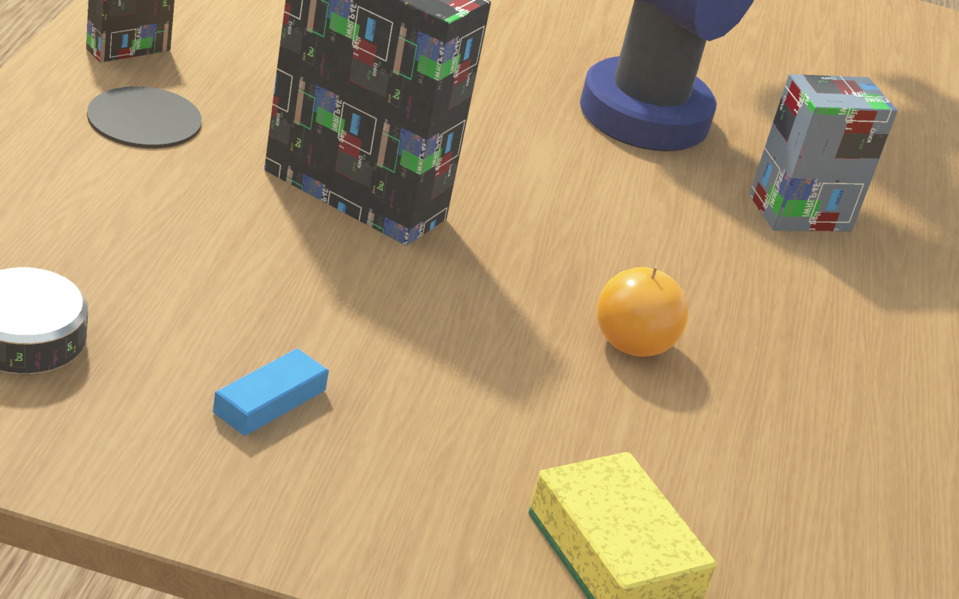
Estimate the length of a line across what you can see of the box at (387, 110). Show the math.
Actual span ≈ 16.1 cm
Edge pixels: (274, 88), (465, 126)
Apparent span = sqrt((465 - 274)^2 + (126 - 88)^2) = 195 px
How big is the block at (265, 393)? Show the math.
Actual span ≈ 8.1 cm
Edge pixels: (221, 418), (319, 363)
Apparent span = sqrt((319 - 221)^2 + (418 - 363)^2) = 112 px
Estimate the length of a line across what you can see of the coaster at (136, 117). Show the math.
Actual span ≈ 9.7 cm
Edge pixels: (87, 117), (201, 117)
Apparent span = 201 - 87 = 114 px
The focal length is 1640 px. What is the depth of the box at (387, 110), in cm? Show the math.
Depth = focal length * actual span / apparent span = 1640 * 16.1 / 195 = 135.4 cm
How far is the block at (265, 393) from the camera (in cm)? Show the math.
Depth = focal length * actual span / apparent span = 1640 * 8.1 / 112 = 118.6 cm
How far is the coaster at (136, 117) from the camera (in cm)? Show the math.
Depth = focal length * actual span / apparent span = 1640 * 9.7 / 114 = 139.5 cm
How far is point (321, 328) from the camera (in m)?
1.225
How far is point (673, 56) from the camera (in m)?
1.506
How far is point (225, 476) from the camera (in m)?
1.078
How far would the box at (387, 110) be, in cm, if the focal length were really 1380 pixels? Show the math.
Depth = focal length * actual span / apparent span = 1380 * 16.1 / 195 = 113.9 cm
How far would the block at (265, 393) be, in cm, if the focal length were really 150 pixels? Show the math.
Depth = focal length * actual span / apparent span = 150 * 8.1 / 112 = 10.8 cm
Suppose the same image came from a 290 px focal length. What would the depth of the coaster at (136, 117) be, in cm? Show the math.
Depth = focal length * actual span / apparent span = 290 * 9.7 / 114 = 24.7 cm
